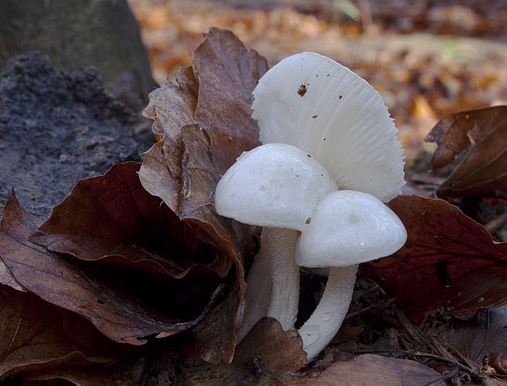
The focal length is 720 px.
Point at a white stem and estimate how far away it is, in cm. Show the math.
Position in the image: (272, 281)
Endpoints: (240, 341), (283, 228)
Size in the image = sqrt((283 - 240)^2 + (341 - 228)^2) = 121 px
Real size ≈ 3.0 cm
Distance = focal length * real size / size in the image = 720 * 3.0 / 121 = 17.9 cm
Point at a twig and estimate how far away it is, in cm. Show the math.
Position in the image: (423, 356)
Endpoints: (341, 349), (483, 379)
Size in the image = sqrt((483 - 341)^2 + (379 - 349)^2) = 145 px
Real size ≈ 3.4 cm
Distance = focal length * real size / size in the image = 720 * 3.4 / 145 = 16.9 cm
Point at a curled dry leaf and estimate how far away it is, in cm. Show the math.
Position in the image: (203, 160)
Endpoints: (208, 33), (213, 361)
Size in the image = sqrt((213 - 208)^2 + (361 - 33)^2) = 328 px
Real size ≈ 8.2 cm
Distance = focal length * real size / size in the image = 720 * 8.2 / 328 = 18.0 cm
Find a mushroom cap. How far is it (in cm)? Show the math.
Position in the image: (332, 123)
Endpoints: (268, 70), (404, 183)
Size in the image = sqrt((404 - 268)^2 + (183 - 70)^2) = 177 px
Real size ≈ 4.2 cm
Distance = focal length * real size / size in the image = 720 * 4.2 / 177 = 17.1 cm
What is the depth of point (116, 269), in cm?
17.6
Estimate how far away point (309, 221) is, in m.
0.161
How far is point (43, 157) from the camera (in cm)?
20.9
